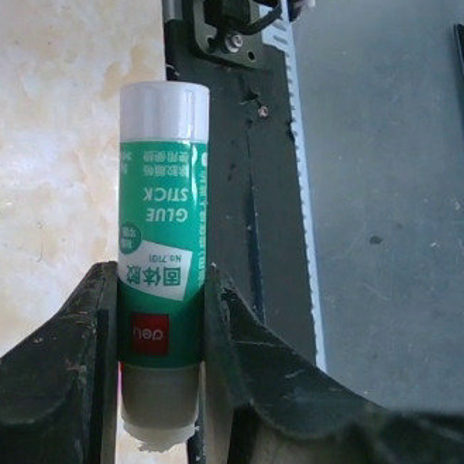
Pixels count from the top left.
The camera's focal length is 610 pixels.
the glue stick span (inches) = 3.1
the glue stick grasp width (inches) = 0.7
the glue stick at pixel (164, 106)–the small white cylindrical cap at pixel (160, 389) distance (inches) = 2.3
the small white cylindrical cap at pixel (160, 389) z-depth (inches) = 5.0
